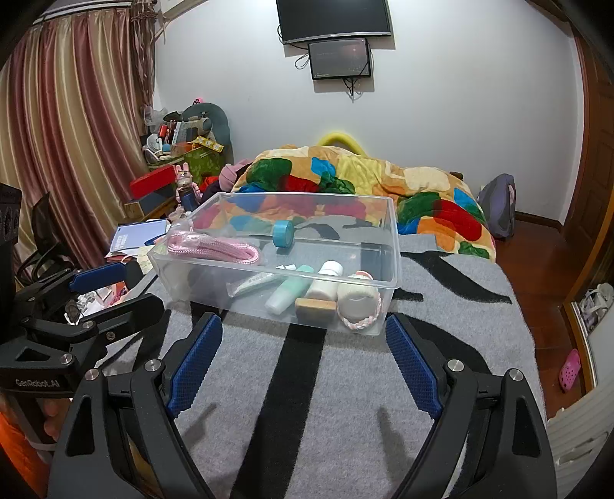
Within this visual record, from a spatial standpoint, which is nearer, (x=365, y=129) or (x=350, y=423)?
(x=350, y=423)

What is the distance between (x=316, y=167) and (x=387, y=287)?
0.707 m

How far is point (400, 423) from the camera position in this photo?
13.6 centimetres

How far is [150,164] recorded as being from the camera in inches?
62.38

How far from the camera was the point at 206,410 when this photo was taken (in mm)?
158

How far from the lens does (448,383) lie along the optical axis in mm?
62

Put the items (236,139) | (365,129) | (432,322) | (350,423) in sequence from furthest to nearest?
(236,139) → (365,129) → (432,322) → (350,423)

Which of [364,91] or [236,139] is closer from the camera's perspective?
[364,91]

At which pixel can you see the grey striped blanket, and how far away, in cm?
(345, 403), 15.9 cm

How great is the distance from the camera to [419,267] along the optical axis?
0.275 metres

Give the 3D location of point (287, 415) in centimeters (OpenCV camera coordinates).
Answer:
(-1.1, 12.5, 15.5)

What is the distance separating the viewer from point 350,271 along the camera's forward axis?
28.4cm

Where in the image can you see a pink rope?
[218,245]

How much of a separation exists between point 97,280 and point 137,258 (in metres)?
0.700

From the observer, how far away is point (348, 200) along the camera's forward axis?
29.4 cm

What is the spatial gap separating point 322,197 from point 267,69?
165.7cm

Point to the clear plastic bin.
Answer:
(395, 245)

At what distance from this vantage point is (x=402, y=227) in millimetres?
648

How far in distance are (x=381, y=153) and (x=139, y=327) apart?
68.82 inches

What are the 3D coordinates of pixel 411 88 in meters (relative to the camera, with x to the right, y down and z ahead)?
(0.726, -1.101, 1.150)
